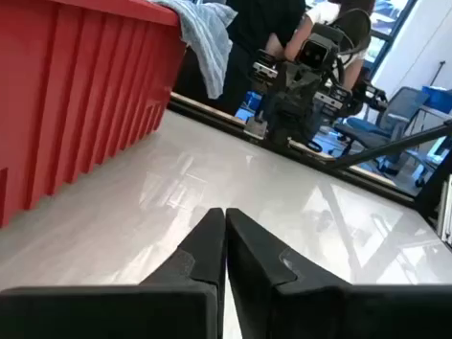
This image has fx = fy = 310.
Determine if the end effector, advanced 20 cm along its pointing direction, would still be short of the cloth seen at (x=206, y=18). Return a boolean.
True
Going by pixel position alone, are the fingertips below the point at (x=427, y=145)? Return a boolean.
True.
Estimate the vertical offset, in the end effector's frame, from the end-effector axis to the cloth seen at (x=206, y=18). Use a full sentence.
According to the wrist camera, the cloth seen at (x=206, y=18) sits relative to the claw's center line at 10.9 cm up.
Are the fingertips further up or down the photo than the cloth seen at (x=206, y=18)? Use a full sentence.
The fingertips are further down in the photo.
